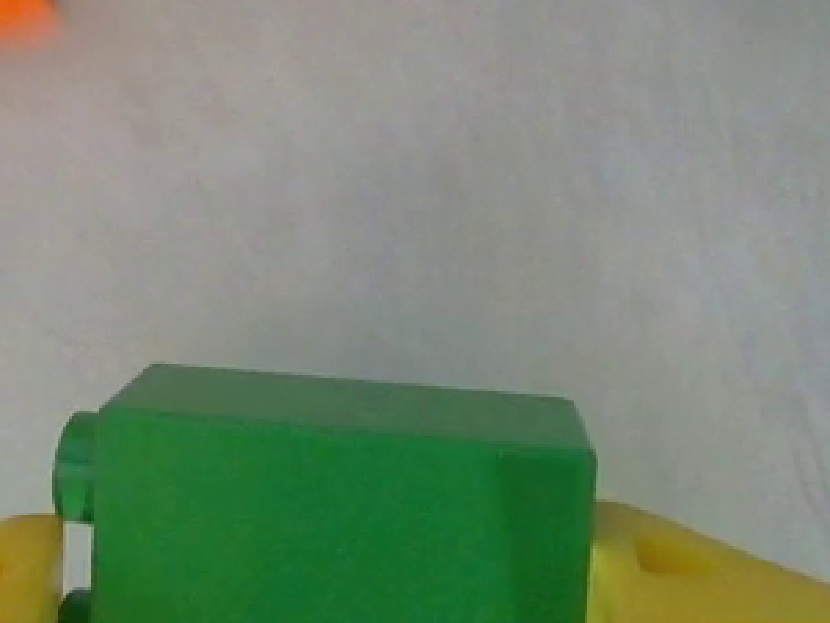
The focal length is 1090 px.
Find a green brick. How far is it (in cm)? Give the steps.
Pixel: (337, 618)
Opposite edges: (92, 581), (584, 618)
Size in the image = sqrt((584 - 92)^2 + (618 - 581)^2) = 493 px
Actual size ≈ 3.6 cm
Depth = focal length * actual size / size in the image = 1090 * 3.6 / 493 = 8.0 cm
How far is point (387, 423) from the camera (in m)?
0.08
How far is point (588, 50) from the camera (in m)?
0.12
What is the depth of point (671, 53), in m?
0.12
